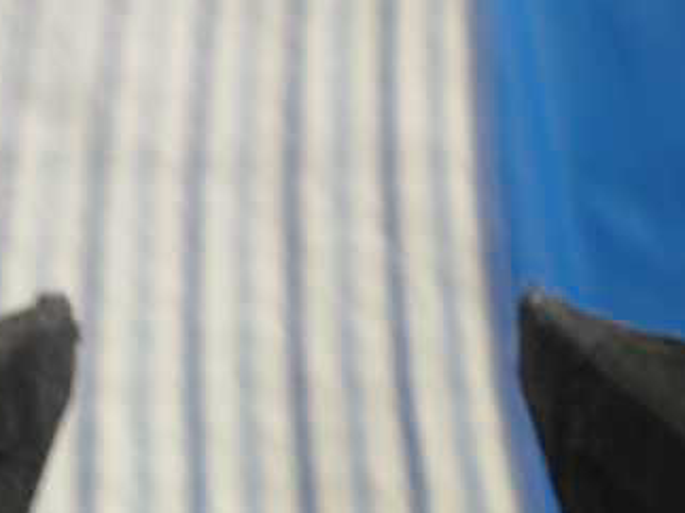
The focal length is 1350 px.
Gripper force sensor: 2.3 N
Depth of the spot at (221, 405) from the viewer? Use cm. Format: JSON
=> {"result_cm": 34.7}
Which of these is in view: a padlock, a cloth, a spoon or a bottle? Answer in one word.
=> Cloth
How far does the camera sit from the towel at (162, 202)? Use cm. Format: JSON
=> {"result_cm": 37.9}
From where this photo was taken, how far away is the spot at (338, 77)? Use cm. Format: JSON
=> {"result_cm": 40.6}
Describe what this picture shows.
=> A blurry close-up shows pale cloth with bluish stripes beside a bright blue surface, with two dark gripper fingers at the lower edges.
The spot at (677, 246) is how far from the camera? Use cm. Format: JSON
=> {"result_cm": 38.0}
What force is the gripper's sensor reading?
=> The gripper force sensor reads 2.3 N.
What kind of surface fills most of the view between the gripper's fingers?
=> Striped fabric
